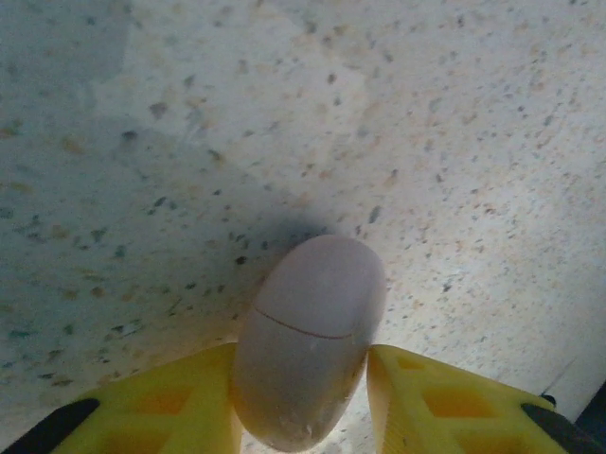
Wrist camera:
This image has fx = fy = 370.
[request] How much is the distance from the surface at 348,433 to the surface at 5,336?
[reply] 13.9 cm
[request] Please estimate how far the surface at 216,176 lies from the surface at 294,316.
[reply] 3.2 cm
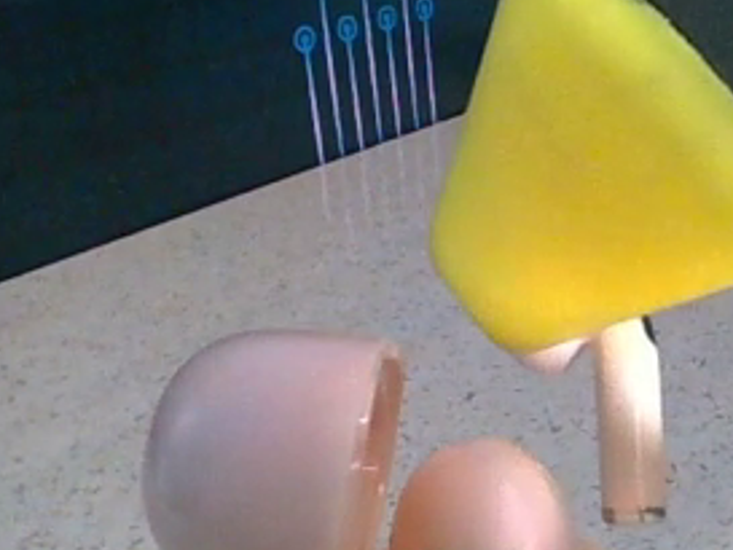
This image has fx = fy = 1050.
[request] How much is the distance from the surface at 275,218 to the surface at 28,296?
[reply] 14.8 cm
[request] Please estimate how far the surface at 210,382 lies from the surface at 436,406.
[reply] 36.9 cm
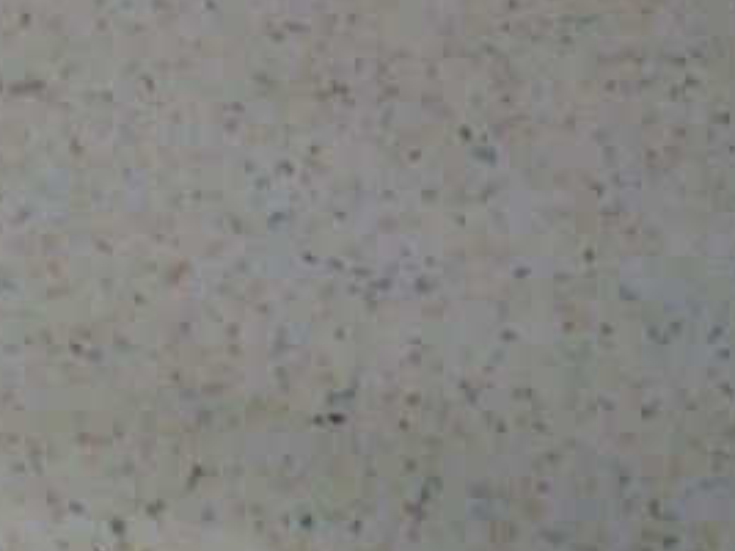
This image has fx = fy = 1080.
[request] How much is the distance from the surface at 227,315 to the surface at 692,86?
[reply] 12.0 cm
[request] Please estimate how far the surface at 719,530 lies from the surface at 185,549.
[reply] 9.5 cm
